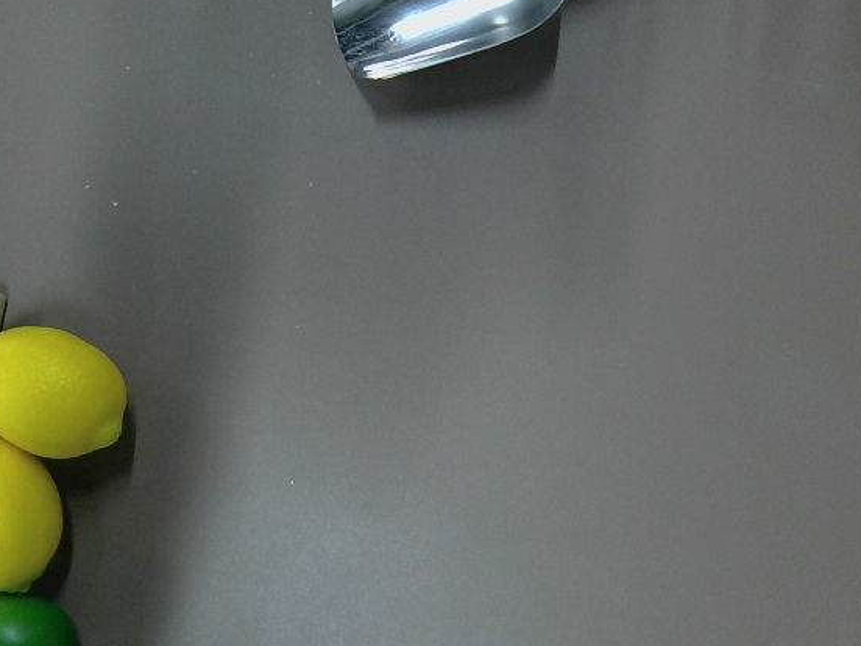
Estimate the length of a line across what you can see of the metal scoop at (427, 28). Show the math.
Actual span ≈ 11.9 cm
Opposite edges: (334, 28), (535, 28)
Apparent span = 535 - 334 = 201 px
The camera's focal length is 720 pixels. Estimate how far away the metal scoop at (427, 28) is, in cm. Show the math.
Depth = focal length * actual span / apparent span = 720 * 11.9 / 201 = 42.6 cm
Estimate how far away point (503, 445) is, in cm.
44.2
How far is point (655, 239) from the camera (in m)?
0.447
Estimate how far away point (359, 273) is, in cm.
44.0
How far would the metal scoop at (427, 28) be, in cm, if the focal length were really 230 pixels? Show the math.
Depth = focal length * actual span / apparent span = 230 * 11.9 / 201 = 13.6 cm
